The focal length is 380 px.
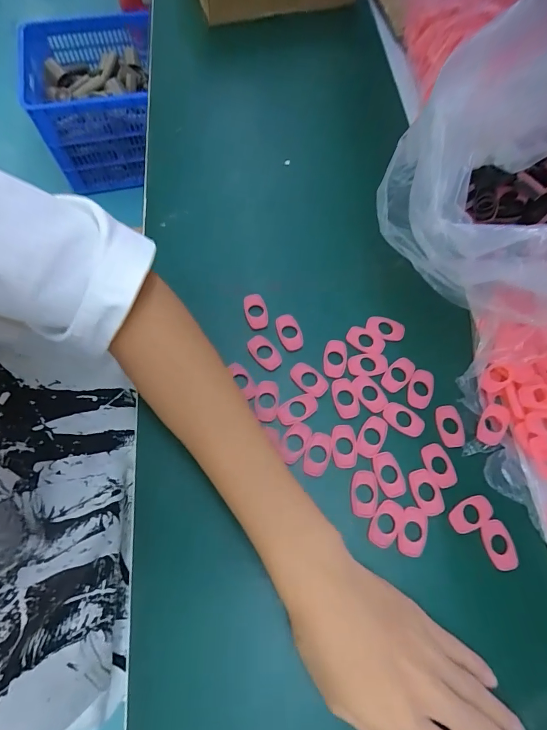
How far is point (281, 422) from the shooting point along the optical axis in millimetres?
294

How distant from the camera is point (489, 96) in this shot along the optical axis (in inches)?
9.75

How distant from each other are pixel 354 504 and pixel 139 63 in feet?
5.36

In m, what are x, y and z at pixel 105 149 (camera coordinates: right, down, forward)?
(-0.564, -0.724, 1.262)

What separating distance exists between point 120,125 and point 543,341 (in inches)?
54.30

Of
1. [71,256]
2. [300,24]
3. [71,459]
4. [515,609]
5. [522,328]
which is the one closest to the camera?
[71,256]

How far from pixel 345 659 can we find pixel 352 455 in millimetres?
123

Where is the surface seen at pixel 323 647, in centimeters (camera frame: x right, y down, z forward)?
(2.8, 16.0, 21.2)

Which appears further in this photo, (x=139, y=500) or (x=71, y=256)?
(x=139, y=500)

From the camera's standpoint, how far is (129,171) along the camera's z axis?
135.5 cm

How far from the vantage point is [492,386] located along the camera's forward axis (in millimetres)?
302

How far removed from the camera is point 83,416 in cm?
36.3

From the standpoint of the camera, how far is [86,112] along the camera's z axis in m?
1.14

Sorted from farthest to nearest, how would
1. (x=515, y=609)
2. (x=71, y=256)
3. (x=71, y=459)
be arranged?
(x=71, y=459), (x=515, y=609), (x=71, y=256)

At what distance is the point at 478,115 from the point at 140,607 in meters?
0.42

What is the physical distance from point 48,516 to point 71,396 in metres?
0.11

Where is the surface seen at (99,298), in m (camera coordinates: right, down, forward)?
(-0.100, -0.038, 0.214)

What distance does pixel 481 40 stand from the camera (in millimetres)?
215

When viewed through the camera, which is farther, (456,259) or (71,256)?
(456,259)

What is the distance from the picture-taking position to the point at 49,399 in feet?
1.09

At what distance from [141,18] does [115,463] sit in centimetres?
146.3

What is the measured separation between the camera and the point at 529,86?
243mm

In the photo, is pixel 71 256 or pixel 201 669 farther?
pixel 201 669
